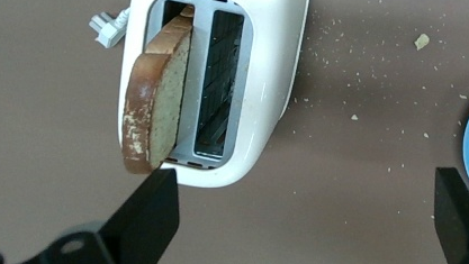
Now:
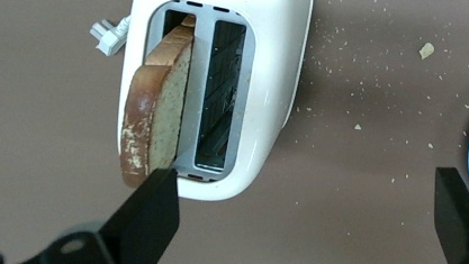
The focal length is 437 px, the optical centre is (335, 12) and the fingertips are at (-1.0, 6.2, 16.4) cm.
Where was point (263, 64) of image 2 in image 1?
[261, 55]
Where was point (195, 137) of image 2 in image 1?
[194, 125]
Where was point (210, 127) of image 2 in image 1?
[209, 116]
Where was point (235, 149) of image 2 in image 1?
[234, 138]
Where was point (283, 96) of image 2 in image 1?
[281, 86]
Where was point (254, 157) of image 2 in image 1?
[252, 146]
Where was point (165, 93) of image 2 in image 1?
[165, 81]
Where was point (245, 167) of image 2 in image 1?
[243, 156]
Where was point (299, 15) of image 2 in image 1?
[296, 6]
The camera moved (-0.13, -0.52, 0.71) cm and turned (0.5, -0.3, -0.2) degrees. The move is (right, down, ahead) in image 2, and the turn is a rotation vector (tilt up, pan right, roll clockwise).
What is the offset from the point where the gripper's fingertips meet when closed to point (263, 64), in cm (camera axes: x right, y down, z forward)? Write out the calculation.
In image 1: (261, 55)
Lens distortion: small
Without the rotation = (261, 55) rotated by (-0.5, 0.3, 0.2) degrees = (263, 59)
Parallax in y = 59 - 64 = -5 px, too small to triangulate
Depth: about 34.7 cm
Right of the camera = (x - centre x) * depth / focal length = (263 - 335) * 34.7 / 437 = -5.7 cm
Down from the camera = (y - centre y) * depth / focal length = (64 - 12) * 34.7 / 437 = 4.1 cm
From the fingertips = (right, down, depth) - fingertips = (-5.7, 4.1, 34.7) - (-1.0, 6.2, 16.4) = (-4.7, -2.1, 18.3) cm
Between the fingers? no
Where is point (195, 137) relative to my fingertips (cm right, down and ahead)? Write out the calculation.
In image 1: (194, 125)
Lens distortion: small
Without the rotation = (194, 125) rotated by (-0.5, 0.3, 0.2) degrees = (196, 128)
Parallax in y = 128 - 137 = -9 px, too small to triangulate
Depth: about 36.3 cm
Right of the camera = (x - centre x) * depth / focal length = (195 - 335) * 36.3 / 437 = -11.6 cm
Down from the camera = (y - centre y) * depth / focal length = (137 - 12) * 36.3 / 437 = 10.4 cm
From the fingertips = (right, down, depth) - fingertips = (-11.6, 10.4, 36.3) - (-1.0, 6.2, 16.4) = (-10.6, 4.2, 19.9) cm
Between the fingers? no
